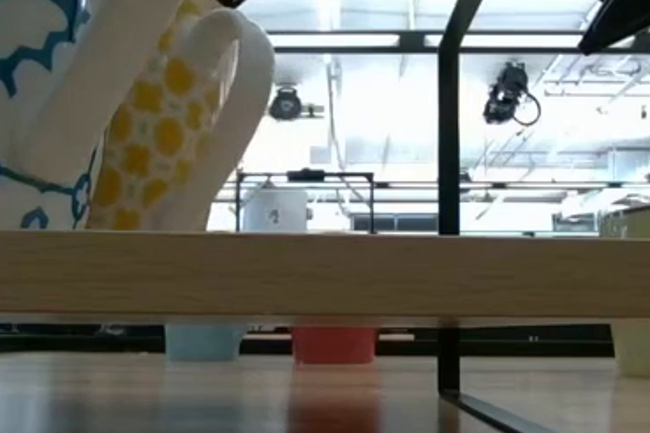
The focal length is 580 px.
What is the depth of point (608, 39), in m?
0.409
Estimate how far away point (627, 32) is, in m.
0.409
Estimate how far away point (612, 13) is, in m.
0.372
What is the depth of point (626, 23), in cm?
37.1
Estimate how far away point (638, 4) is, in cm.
36.7
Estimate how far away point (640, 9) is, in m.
0.367
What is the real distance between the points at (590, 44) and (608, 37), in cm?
1.3
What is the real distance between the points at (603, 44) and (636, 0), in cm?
4.4
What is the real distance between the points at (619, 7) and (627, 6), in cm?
0.5
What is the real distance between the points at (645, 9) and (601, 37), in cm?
4.3
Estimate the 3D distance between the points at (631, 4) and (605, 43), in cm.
4.2
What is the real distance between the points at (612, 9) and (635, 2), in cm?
1.4
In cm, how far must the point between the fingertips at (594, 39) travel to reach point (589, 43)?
1.6
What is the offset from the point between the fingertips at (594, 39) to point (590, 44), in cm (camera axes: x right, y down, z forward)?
0.4, -0.2, 1.5
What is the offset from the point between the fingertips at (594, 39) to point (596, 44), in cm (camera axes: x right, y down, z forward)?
0.8, -0.2, 1.5
